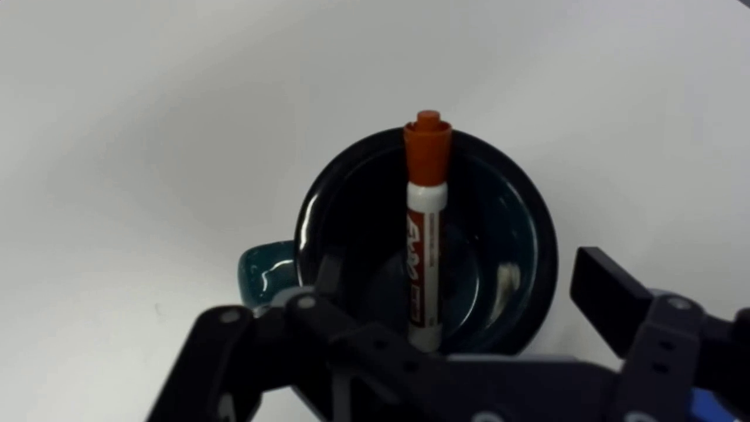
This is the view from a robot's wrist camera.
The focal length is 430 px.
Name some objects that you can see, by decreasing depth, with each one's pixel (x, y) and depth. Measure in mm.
1. dark teal mug: [348, 244]; 186 mm
2. orange Expo marker: [427, 139]; 158 mm

